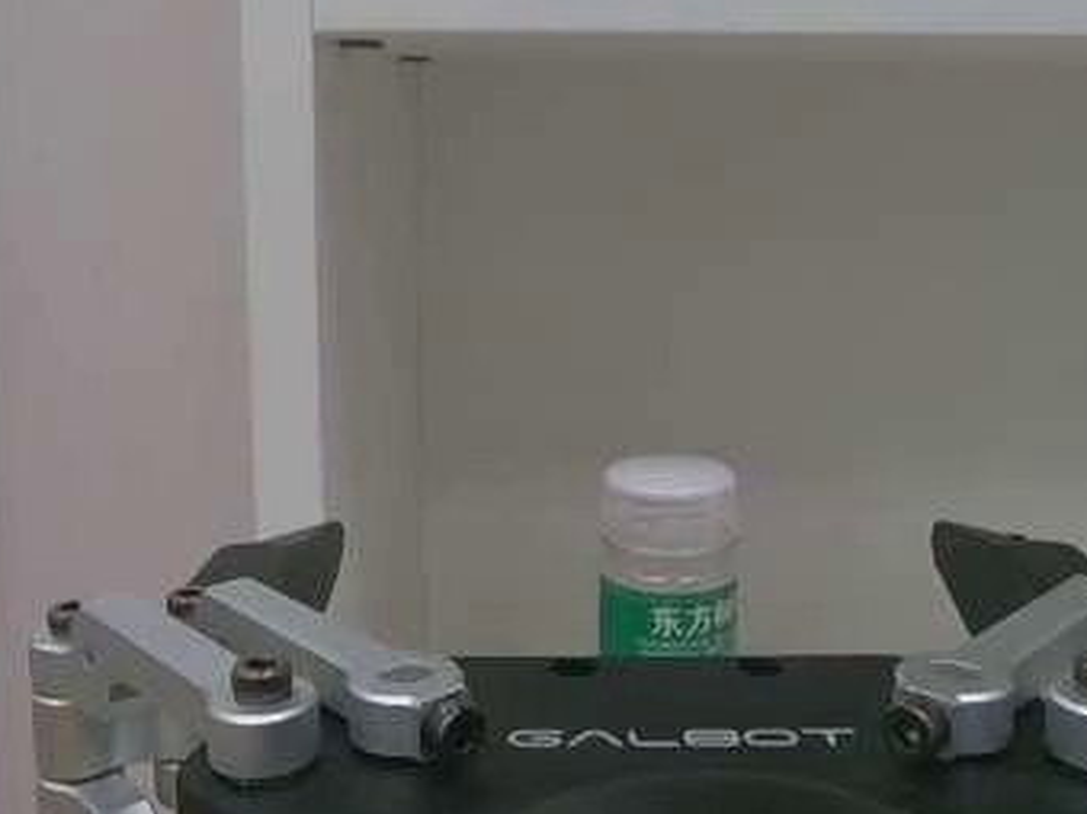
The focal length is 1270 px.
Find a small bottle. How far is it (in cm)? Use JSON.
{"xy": [668, 565], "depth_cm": 35.3}
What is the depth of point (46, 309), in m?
0.581
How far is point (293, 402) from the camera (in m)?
0.327
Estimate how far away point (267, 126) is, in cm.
31.8
